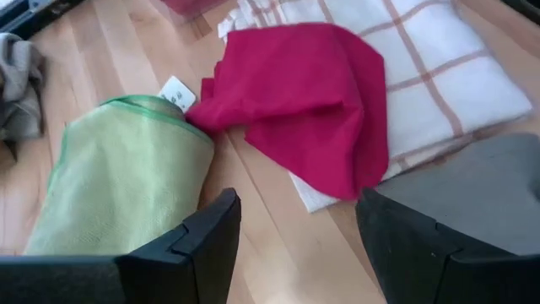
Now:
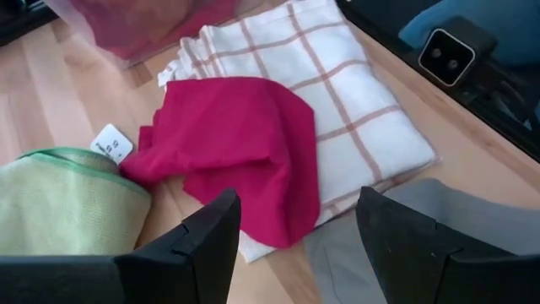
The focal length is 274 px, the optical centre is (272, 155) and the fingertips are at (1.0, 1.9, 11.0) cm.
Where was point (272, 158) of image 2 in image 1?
[345, 102]
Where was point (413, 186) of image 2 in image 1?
[501, 142]
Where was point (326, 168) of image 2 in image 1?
[398, 120]
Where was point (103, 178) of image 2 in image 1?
[172, 124]
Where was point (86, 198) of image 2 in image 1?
[158, 142]
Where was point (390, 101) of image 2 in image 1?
[476, 46]
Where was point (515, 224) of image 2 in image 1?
out of view
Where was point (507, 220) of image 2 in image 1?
out of view
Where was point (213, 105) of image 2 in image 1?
[278, 51]
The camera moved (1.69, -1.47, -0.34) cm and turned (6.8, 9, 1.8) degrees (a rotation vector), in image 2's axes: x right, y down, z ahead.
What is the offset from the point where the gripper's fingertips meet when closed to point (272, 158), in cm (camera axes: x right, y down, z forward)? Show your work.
Match in image 1: (345, 102)
Lens distortion: small
With the camera's turn undone = (345, 102) rotated by (-6.8, -9, -1.8) degrees = (298, 135)
Shift in x = 298 − 272 = 26 px
Pixels from centre = 298 − 272 = 26 px
Depth = (focal length × move right − pixels from centre × move ahead) / shift = (274 × 1.69 − 26 × (-0.34)) / 26 = (463.06 − (-8.84)) / 26 = 471.9 / 26 = 18.1 cm
Right of the camera = (x − centre x) × depth / focal length = (272 − 272) × 18.1 / 274 = 0.0 cm
Down from the camera = (y − centre y) × depth / focal length = (158 − 155) × 18.1 / 274 = 0.2 cm
From the fingertips = (right, down, depth) − fingertips = (0.0, 0.2, 18.1) − (1.0, 1.9, 11.0) = (-1.0, -1.7, 7.1) cm
Would closing now pinch that exact spot? no
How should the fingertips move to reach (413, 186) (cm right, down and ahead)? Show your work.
Match in image 1: (501, 142)
Lens distortion: small, but the shift is too small to rely on once the turn is undone
Estimated depth ≈ 20.8 cm
Right of the camera = (x − centre x) × depth / focal length = (413 − 272) × 20.8 / 274 = 10.7 cm
Down from the camera = (y − centre y) × depth / focal length = (186 − 155) × 20.8 / 274 = 2.4 cm
From the fingertips = (right, down, depth) − fingertips = (10.7, 2.4, 20.8) − (1.0, 1.9, 11.0) = (9.7, 0.5, 9.8) cm
Would closing now pinch that exact spot? no
